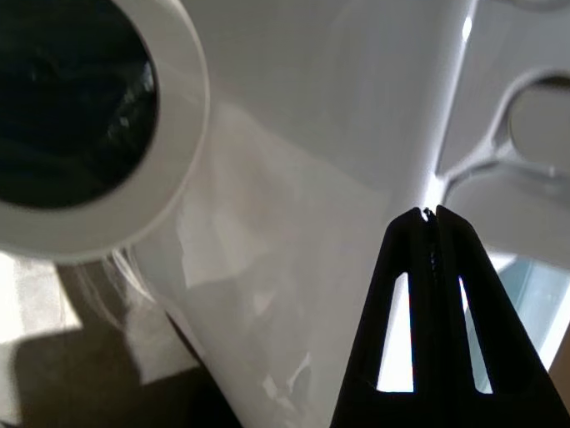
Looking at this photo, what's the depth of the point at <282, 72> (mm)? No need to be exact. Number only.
324
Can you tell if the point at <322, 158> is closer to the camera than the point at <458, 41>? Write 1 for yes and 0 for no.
0
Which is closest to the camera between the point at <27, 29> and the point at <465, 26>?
point at <465, 26>
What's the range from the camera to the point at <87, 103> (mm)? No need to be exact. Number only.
304
